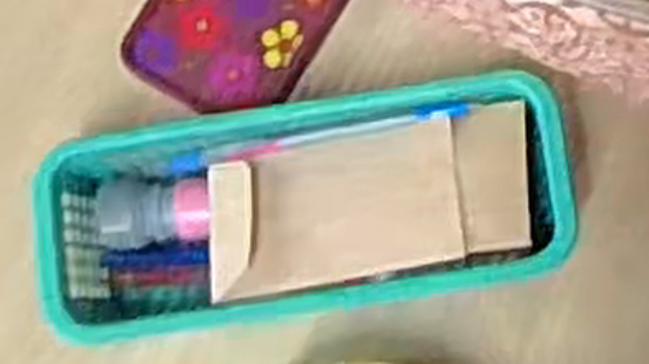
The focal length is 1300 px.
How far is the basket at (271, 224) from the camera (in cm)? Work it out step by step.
Edge pixels: (33, 251), (574, 165)
Real size ≈ 23.9 cm
Size in pixels = √((574 - 33)² + (251 - 165)²) = 548 px
Distance = focal length × real size / size in pixels = 1300 × 23.9 / 548 = 56.7 cm
